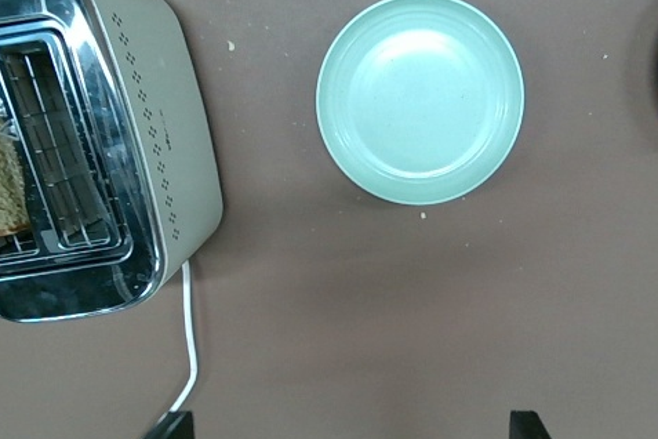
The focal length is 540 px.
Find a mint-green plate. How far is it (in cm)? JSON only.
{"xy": [421, 89], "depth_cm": 52.4}
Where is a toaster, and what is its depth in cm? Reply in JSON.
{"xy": [77, 58], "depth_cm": 34.3}
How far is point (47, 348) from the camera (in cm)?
59.9
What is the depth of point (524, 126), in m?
0.542
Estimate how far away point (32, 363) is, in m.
0.604
